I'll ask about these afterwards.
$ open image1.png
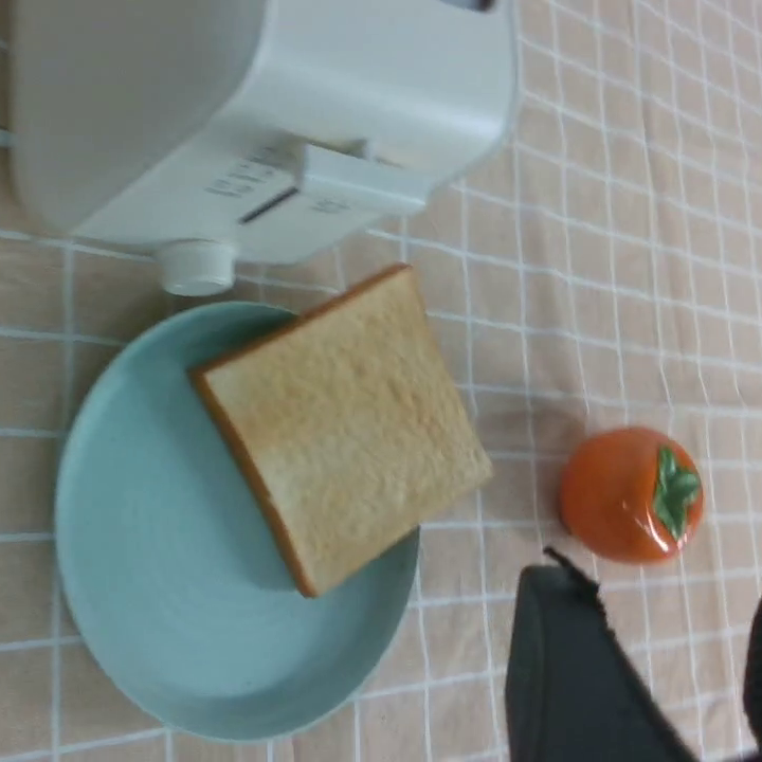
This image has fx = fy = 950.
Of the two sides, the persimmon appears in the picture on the right.
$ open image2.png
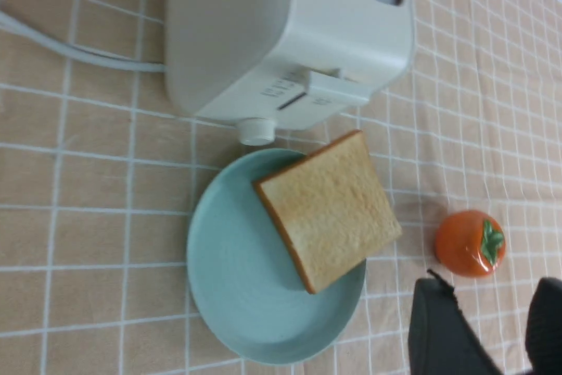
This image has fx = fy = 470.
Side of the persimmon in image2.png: right.
